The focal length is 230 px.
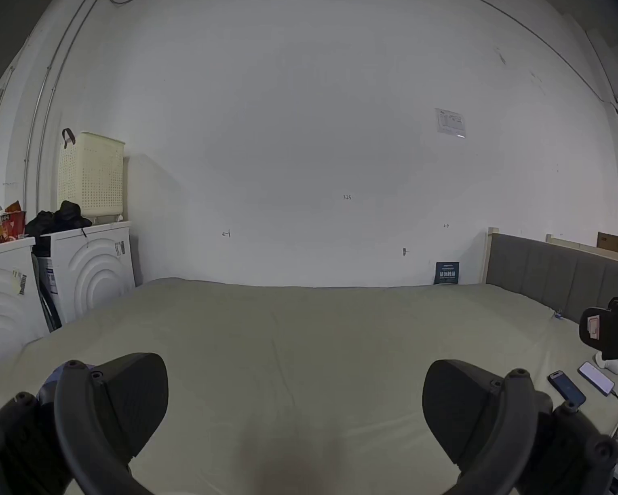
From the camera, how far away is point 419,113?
109.5 cm

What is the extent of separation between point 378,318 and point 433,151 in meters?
0.99

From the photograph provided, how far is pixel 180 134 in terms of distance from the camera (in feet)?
3.60

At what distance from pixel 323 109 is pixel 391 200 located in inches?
23.95

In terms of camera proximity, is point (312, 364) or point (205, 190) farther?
point (205, 190)

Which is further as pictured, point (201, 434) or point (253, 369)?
point (253, 369)

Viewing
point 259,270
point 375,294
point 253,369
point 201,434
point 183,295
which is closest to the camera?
point 201,434

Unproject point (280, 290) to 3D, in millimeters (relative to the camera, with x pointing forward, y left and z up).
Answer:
(1102, 138, -212)

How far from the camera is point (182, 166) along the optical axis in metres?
1.13

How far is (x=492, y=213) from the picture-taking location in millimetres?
1177

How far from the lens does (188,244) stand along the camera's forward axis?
1190mm

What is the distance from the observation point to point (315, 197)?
1.16m

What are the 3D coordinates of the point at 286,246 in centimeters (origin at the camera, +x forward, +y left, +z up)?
(119.6, 11.6, 0.7)

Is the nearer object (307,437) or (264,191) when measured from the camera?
(307,437)

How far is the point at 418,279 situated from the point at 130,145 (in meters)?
1.98

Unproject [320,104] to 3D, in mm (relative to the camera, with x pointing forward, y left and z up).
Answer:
(1088, -69, 771)

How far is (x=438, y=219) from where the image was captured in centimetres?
118.6

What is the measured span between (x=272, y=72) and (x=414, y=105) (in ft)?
2.75

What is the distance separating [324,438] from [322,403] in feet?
0.29

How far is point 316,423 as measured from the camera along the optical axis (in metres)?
0.34

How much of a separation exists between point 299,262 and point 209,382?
2.725ft

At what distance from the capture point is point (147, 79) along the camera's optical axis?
1016mm

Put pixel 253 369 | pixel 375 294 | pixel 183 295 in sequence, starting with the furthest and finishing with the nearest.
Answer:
pixel 375 294 → pixel 183 295 → pixel 253 369
